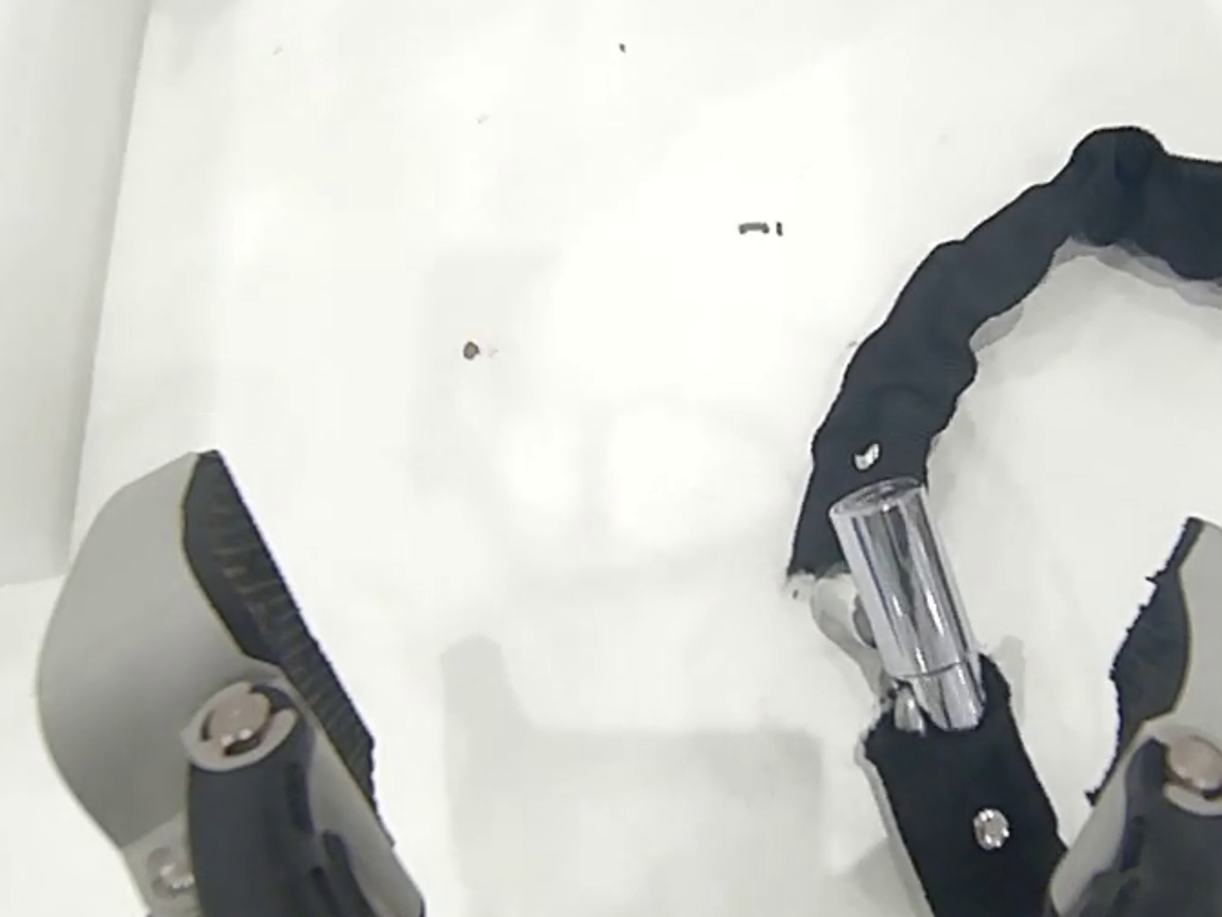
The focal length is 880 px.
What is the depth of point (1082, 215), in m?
0.21
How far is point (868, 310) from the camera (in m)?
0.23
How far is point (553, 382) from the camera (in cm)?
22.5
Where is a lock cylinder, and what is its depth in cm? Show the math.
Position in the image: (902, 604)
Endpoints: (872, 486), (953, 730)
Apparent size = sqrt((953 - 872)**2 + (730 - 486)**2) = 257 px
Real size ~ 4.9 cm
Depth = focal length * real size / apparent size = 880 * 4.9 / 257 = 16.8 cm
